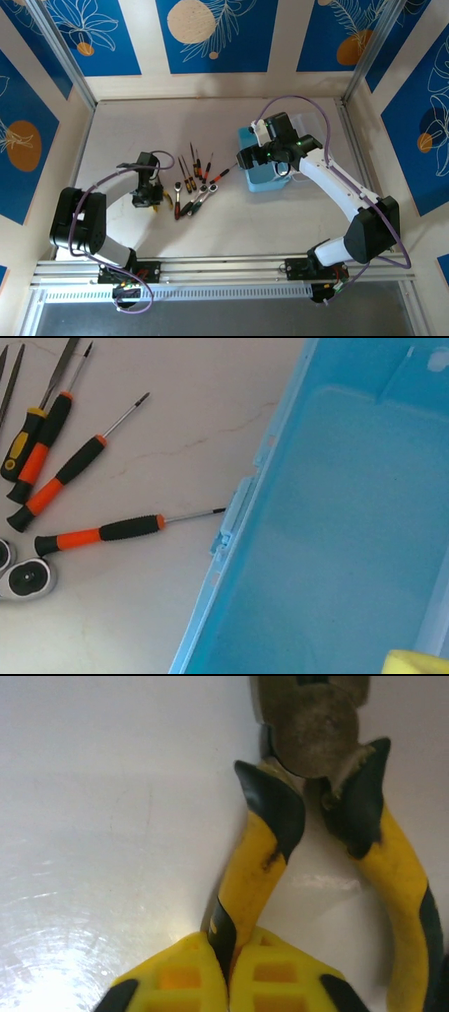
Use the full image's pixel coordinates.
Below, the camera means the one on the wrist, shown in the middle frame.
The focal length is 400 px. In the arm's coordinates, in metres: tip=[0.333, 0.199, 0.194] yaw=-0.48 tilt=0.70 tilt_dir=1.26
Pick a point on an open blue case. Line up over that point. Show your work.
Open blue case: at (363, 538)
Spot straight below the gripper: (218, 636)
Gap right in the image ≈ 0.095 m
Gap up in the image ≈ 0.064 m
Image right, in the arm's axes = (cos(yaw), sin(yaw)) = (cos(-0.48), sin(-0.48)) = (0.887, -0.462)
Image up, in the arm's axes = (-sin(yaw), cos(yaw)) = (0.462, 0.887)
Move = gap right × image right + gap up × image up = 0.095 × (0.887, -0.462) + 0.064 × (0.462, 0.887) = (0.114, 0.013) m
Goal = tip + move = (0.333, 0.199) + (0.114, 0.013) = (0.447, 0.212) m
Distance to move = √(0.114² + 0.013²) = 0.115 m
Already lined up (within 0.02 m)? 0.115 ≥ 0.02, so no
